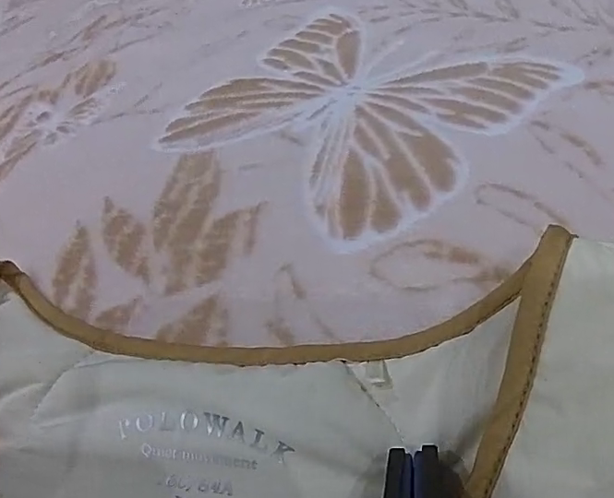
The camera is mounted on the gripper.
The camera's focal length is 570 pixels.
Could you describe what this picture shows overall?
A pale garment with contrasting edging and a printed brand label inside is spread out on a patterned fabric. The dark tips of a gripper reach in from the bottom of the view, over the garment.

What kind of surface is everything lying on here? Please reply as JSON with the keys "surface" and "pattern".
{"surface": "pale pink patterned fabric", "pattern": "butterflies and leaves"}

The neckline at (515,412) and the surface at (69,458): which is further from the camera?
The surface at (69,458)

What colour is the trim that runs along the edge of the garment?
Golden brown

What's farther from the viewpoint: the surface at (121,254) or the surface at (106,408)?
The surface at (121,254)

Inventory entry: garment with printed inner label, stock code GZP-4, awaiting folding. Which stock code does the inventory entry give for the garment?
GZP-4

